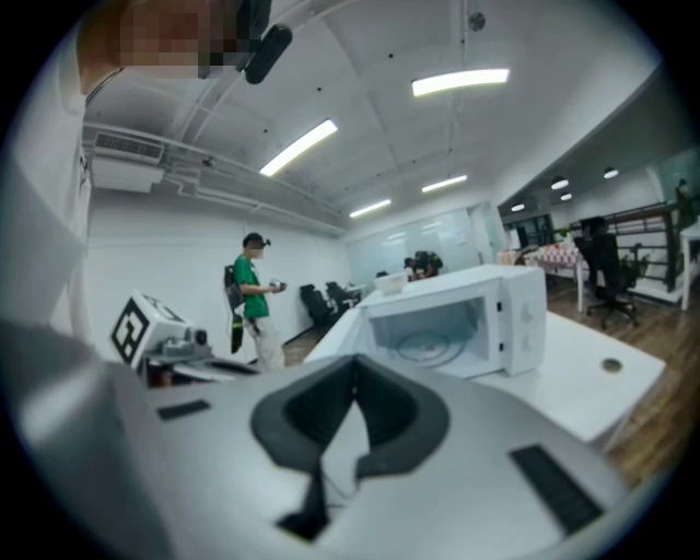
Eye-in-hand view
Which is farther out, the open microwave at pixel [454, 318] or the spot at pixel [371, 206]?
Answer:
The spot at pixel [371, 206].
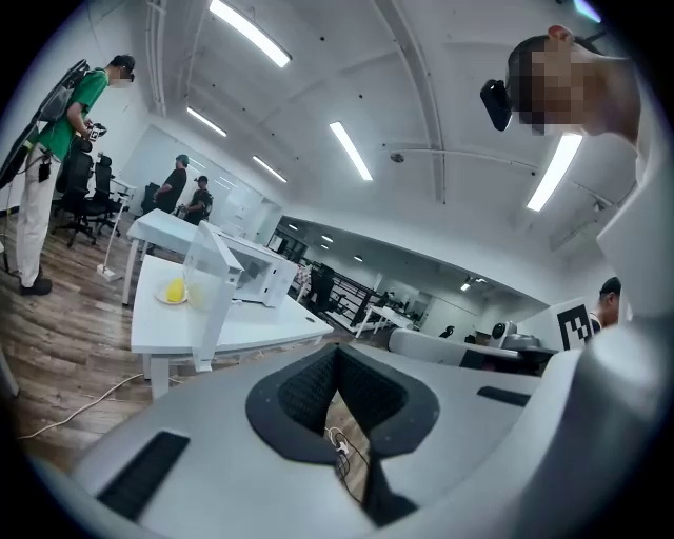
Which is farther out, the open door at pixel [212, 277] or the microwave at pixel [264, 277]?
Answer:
The microwave.
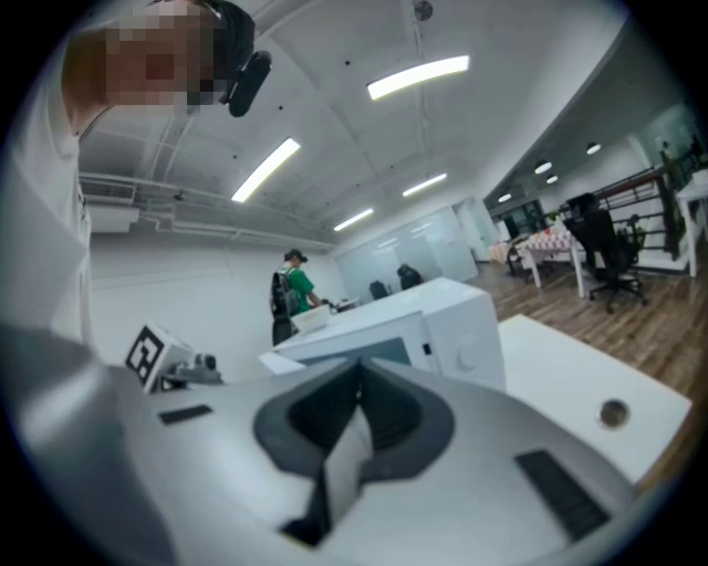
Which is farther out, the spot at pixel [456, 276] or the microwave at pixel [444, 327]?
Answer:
The spot at pixel [456, 276].
